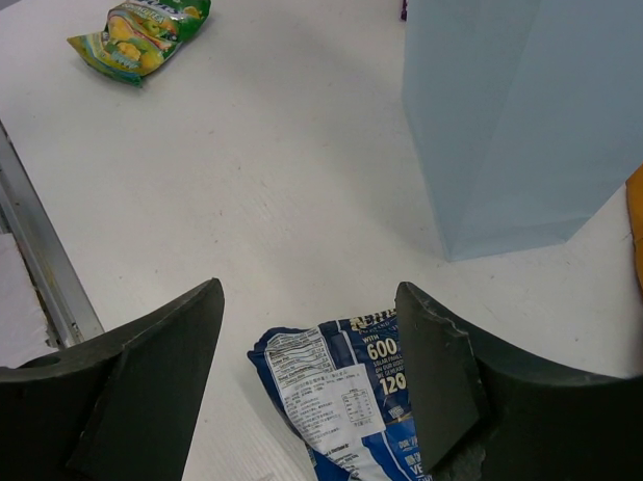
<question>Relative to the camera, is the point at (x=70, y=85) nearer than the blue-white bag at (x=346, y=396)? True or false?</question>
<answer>False</answer>
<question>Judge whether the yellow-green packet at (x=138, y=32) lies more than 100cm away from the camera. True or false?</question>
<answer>False</answer>
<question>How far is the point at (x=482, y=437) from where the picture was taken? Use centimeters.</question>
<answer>About 7.1cm from the camera.</answer>
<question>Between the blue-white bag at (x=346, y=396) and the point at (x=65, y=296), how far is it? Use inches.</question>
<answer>About 12.0in, straight-line.</answer>
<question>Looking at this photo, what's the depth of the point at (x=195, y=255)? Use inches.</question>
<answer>It's roughly 16.2in from the lens.</answer>
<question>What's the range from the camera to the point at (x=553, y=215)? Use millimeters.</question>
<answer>About 323mm from the camera.</answer>
